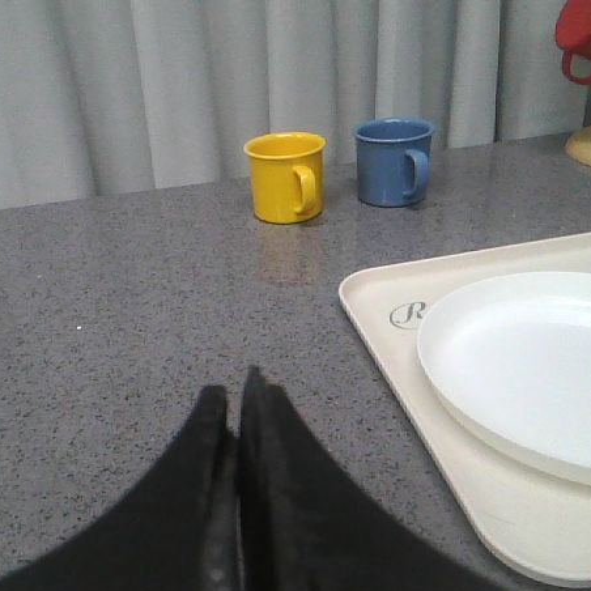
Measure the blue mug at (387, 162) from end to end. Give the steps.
Real size ≈ 7.0 cm
Endpoints: (357, 162), (428, 162)
Apparent size = 428 - 357 = 71 px
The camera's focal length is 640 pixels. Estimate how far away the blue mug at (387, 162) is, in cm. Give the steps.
Depth = focal length * real size / apparent size = 640 * 7.0 / 71 = 63.1 cm
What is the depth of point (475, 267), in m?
0.490
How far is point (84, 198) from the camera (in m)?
0.720
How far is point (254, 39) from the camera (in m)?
0.679
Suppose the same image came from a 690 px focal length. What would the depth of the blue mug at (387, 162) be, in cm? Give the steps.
Depth = focal length * real size / apparent size = 690 * 7.0 / 71 = 68.0 cm
